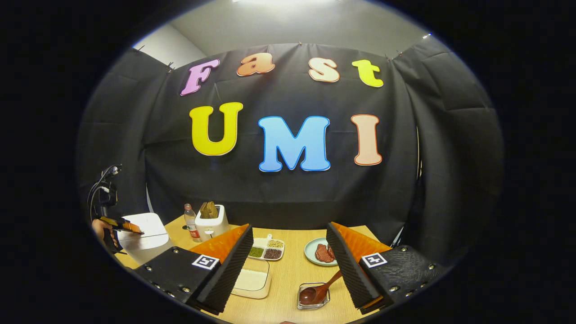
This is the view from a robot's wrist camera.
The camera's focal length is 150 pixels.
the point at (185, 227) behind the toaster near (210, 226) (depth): 5 inches
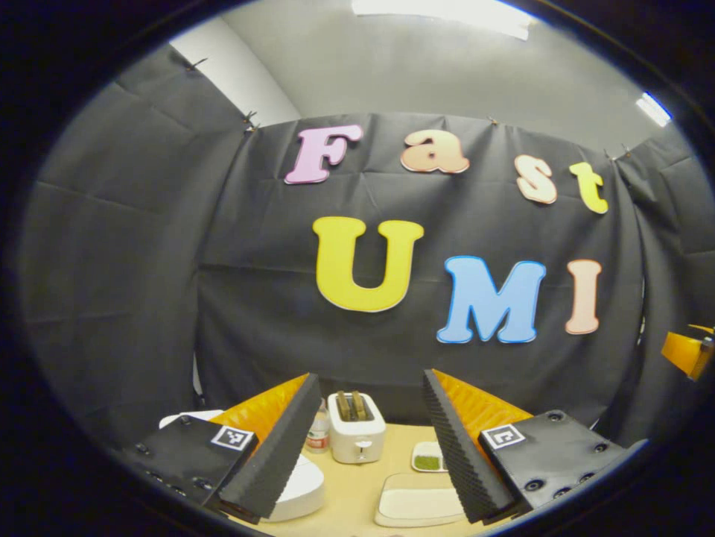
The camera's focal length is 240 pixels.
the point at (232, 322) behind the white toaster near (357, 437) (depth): 12 inches
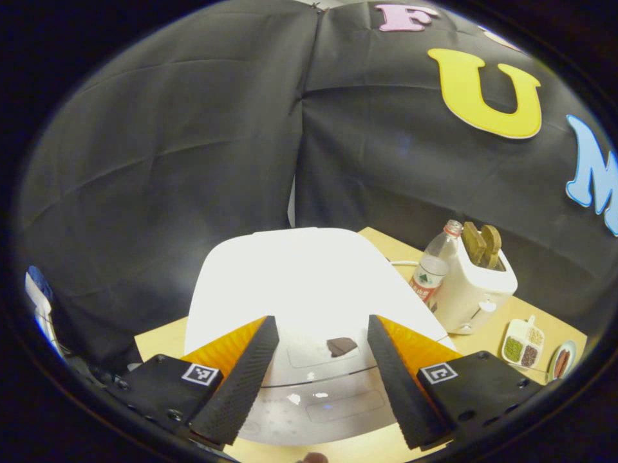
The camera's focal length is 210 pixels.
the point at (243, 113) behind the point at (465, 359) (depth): 18 inches
